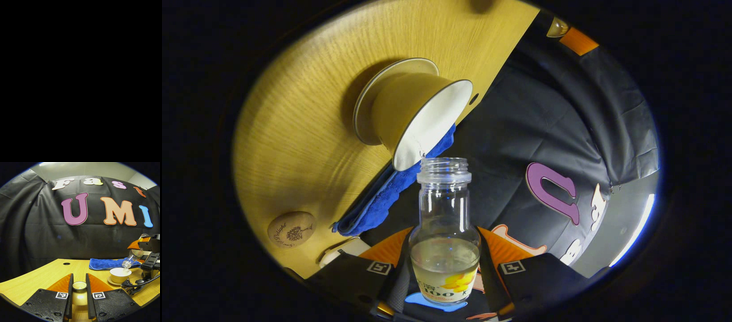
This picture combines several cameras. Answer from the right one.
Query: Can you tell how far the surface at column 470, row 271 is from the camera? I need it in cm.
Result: 8.3 centimetres.
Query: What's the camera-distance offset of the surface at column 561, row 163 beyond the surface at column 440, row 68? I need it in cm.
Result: 37.1 centimetres.
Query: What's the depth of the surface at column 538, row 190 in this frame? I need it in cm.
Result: 44.0 centimetres.
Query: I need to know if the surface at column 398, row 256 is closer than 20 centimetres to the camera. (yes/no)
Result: Yes.
